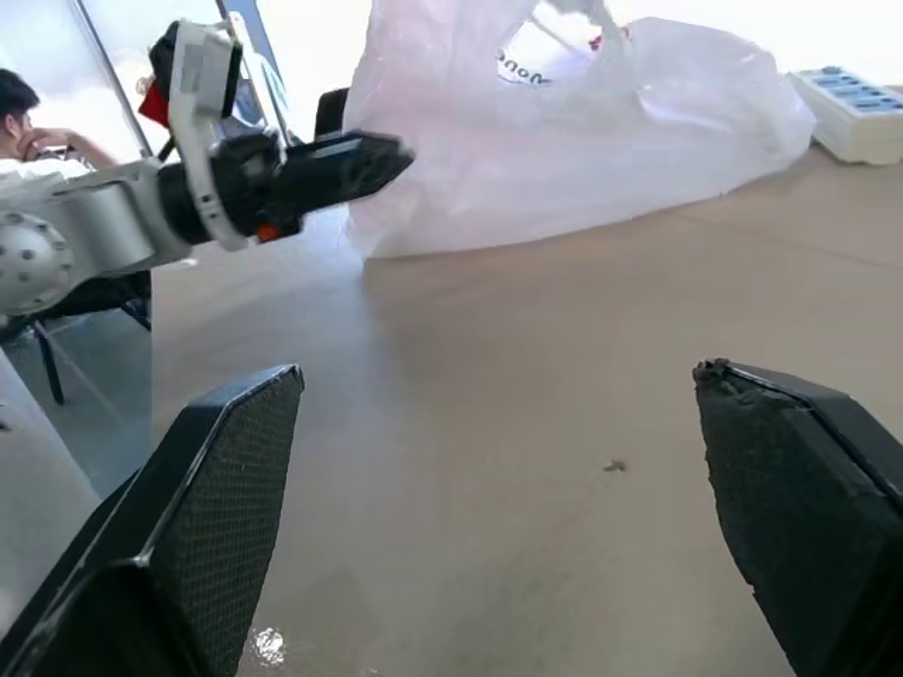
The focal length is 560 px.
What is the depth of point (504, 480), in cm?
21.3
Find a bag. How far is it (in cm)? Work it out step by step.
Pixel: (679, 113)
Edges: (346, 128), (813, 128)
Span in pixels = 813 - 346 = 467 px
Physical span ≈ 32.2 cm
Depth = focal length · physical span / span in pixels = 560 · 32.2 / 467 = 38.6 cm
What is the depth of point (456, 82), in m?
0.343
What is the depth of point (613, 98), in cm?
34.9
